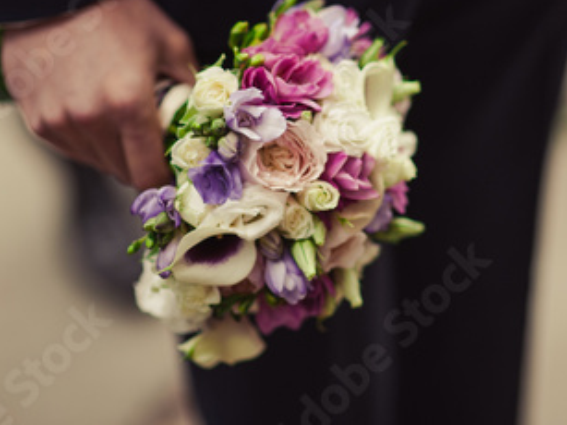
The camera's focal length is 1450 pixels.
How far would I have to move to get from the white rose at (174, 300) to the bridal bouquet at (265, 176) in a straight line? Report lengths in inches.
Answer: 4.3
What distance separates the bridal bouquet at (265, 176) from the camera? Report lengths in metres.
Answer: 0.845
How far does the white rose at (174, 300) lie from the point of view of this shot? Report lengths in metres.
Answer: 0.895
